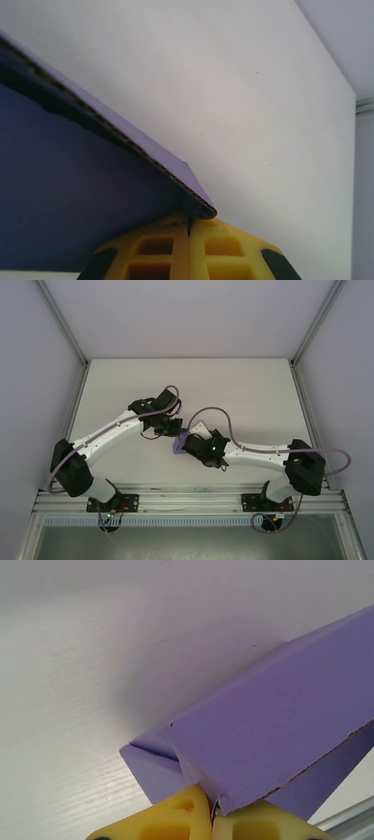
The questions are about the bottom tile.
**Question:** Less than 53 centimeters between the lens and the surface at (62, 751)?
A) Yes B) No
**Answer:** A)

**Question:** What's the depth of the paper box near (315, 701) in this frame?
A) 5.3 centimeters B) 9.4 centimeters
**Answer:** B)

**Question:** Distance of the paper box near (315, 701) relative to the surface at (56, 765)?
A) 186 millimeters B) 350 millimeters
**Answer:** A)

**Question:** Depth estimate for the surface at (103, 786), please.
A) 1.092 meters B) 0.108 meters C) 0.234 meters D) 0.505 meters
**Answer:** C)

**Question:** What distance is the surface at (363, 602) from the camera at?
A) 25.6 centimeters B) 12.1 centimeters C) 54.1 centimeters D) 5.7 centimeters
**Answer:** A)

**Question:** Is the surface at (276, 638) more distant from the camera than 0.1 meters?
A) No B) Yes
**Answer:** B)

